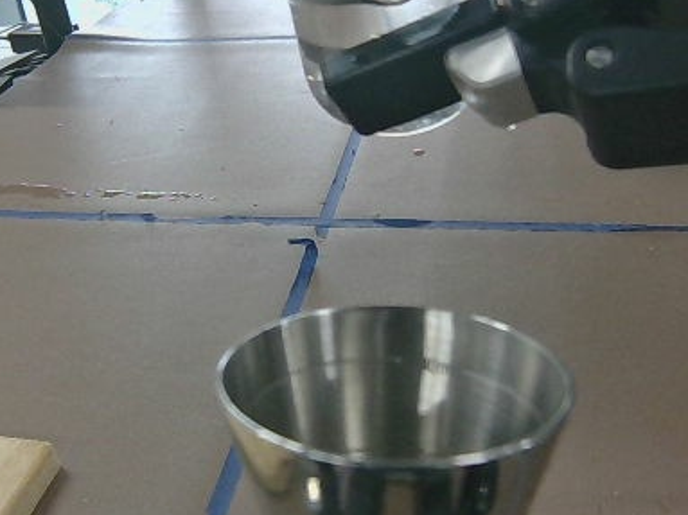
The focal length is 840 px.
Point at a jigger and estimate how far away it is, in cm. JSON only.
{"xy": [406, 469], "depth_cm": 15.4}
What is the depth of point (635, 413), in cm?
41.2
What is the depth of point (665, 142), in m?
0.14
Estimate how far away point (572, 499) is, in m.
0.37
